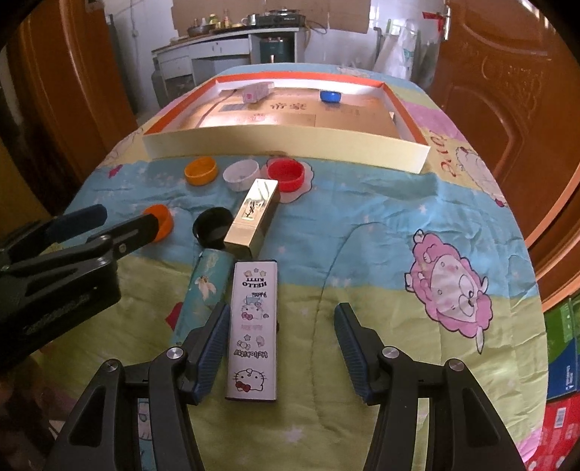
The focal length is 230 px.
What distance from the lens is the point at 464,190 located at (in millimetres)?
192

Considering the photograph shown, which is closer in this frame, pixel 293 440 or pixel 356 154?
pixel 293 440

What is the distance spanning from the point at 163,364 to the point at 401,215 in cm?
17.8

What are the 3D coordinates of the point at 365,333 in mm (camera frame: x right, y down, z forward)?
(32, 41, 87)

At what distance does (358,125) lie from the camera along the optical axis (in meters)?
0.25

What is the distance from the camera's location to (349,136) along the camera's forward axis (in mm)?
186

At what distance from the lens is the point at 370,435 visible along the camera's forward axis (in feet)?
0.26

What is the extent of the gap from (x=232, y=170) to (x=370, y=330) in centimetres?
16.1

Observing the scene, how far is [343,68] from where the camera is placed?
1.622 ft

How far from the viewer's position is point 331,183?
18.7 cm

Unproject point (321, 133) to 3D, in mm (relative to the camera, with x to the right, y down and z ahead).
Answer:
(28, -90, 189)

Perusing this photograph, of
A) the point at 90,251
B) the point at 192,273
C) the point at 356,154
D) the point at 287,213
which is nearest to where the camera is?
the point at 90,251

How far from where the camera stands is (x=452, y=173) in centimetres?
20.9

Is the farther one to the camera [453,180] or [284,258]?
[453,180]

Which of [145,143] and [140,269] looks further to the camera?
[145,143]

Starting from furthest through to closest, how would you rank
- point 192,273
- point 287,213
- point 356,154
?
point 356,154, point 287,213, point 192,273

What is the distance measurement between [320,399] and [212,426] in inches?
2.33

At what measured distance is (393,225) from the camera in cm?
16.0

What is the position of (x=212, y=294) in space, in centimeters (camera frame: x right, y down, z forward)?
(-4.3, 3.3, 12.1)

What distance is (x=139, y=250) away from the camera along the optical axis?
15.2 cm

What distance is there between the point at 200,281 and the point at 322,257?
0.08 m

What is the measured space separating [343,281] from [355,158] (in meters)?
0.12
